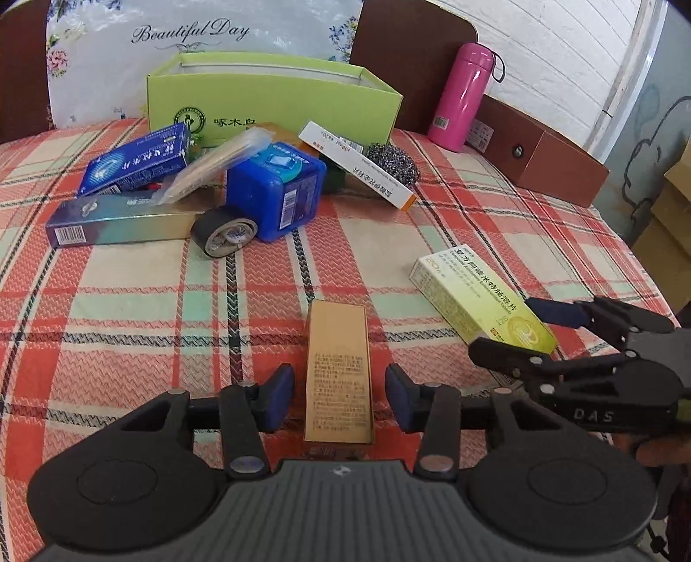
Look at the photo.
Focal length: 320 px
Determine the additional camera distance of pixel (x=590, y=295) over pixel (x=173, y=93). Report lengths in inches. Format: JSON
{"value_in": 2.7}
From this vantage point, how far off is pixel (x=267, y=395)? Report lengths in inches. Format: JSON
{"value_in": 4.3}
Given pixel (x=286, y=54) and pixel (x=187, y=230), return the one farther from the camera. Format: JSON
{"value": "pixel (x=286, y=54)"}
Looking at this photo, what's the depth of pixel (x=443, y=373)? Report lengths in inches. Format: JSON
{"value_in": 7.6}
